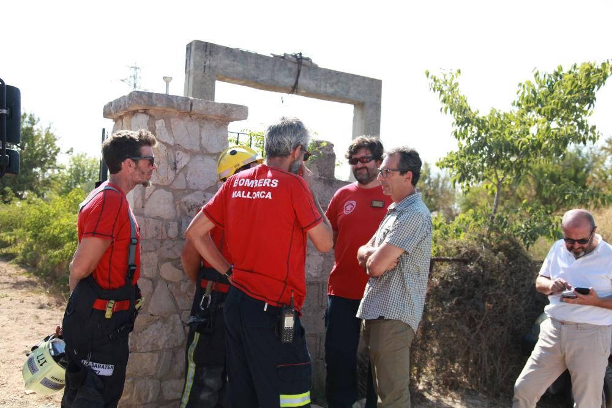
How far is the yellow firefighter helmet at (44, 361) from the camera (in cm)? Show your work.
Opposite edges: (48, 335), (48, 394)
Real size ≈ 35.3 cm
Size in the image = 394 − 335 = 59 px
Focal length ≈ 560 px
Depth = focal length × real size ÷ size in the image = 560 × 35.3 ÷ 59 = 335.1 cm
